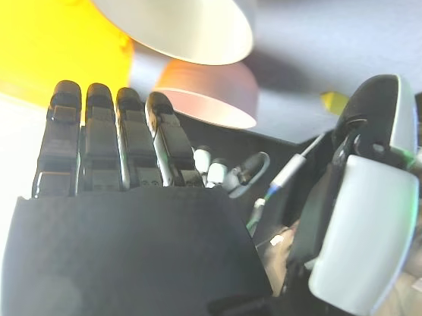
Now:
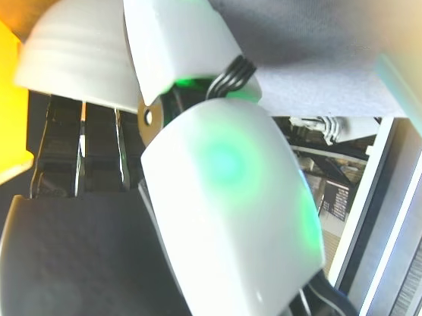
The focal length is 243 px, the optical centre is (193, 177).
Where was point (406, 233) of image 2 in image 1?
out of view
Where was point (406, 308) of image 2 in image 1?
out of view
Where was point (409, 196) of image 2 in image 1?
out of view
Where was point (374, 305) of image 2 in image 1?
out of view
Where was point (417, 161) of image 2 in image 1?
out of view
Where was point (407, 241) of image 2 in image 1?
out of view
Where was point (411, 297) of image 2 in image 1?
out of view
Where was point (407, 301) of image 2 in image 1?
out of view
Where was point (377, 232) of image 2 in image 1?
out of view
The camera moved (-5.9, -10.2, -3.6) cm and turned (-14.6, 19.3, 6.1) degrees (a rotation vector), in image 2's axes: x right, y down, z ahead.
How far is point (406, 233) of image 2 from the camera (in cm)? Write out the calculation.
In image 1: out of view, so can't triangulate
Estimated depth ≈ 37.4 cm
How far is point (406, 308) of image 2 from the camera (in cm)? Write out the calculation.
In image 1: out of view, so can't triangulate
Estimated depth ≈ 35.8 cm
